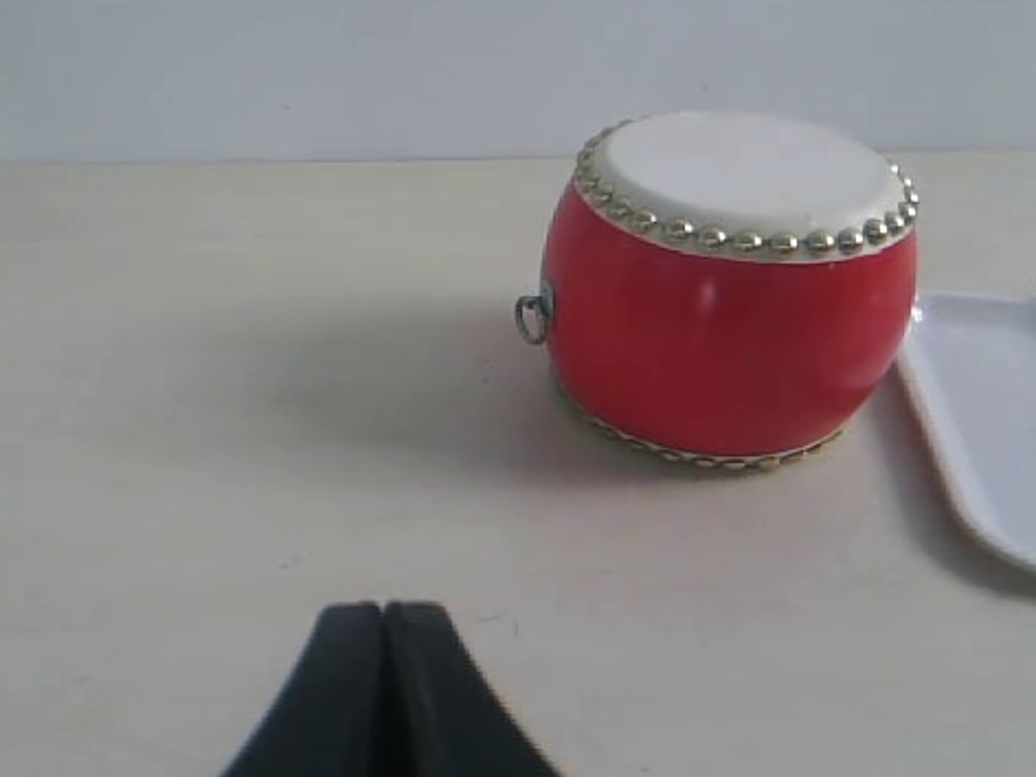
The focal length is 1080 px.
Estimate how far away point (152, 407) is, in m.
0.448
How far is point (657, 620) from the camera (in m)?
0.356
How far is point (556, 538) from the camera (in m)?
0.386
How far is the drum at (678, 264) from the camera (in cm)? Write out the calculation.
Physical size ~ 13.5 cm
Opposite edges: (554, 213), (895, 354)
Apparent size = sqrt((895 - 554)**2 + (354 - 213)**2) = 369 px
Depth = focal length * physical size / apparent size = 1080 * 13.5 / 369 = 39.5 cm
